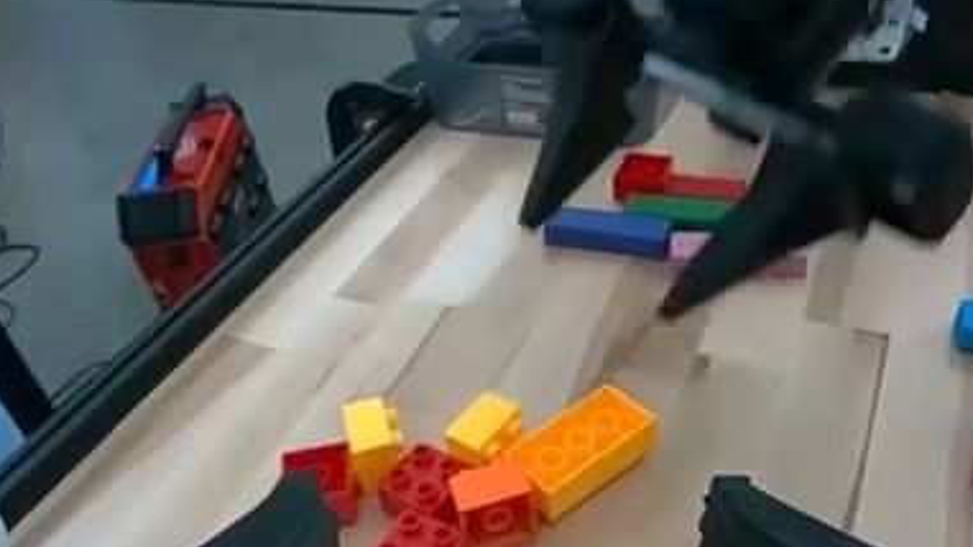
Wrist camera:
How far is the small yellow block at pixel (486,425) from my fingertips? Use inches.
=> 10.2 in
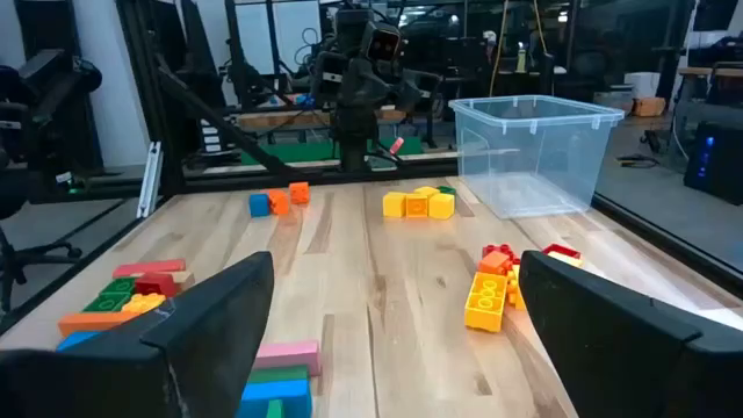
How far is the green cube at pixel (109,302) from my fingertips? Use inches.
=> 15.3 in
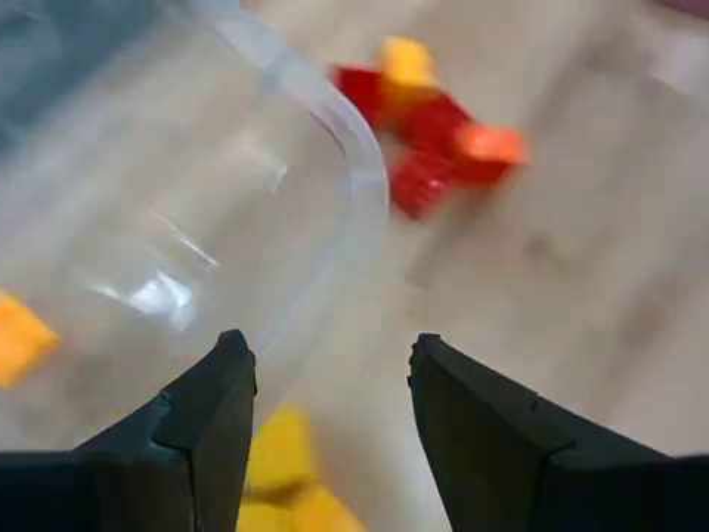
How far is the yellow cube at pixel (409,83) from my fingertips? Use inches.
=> 8.3 in
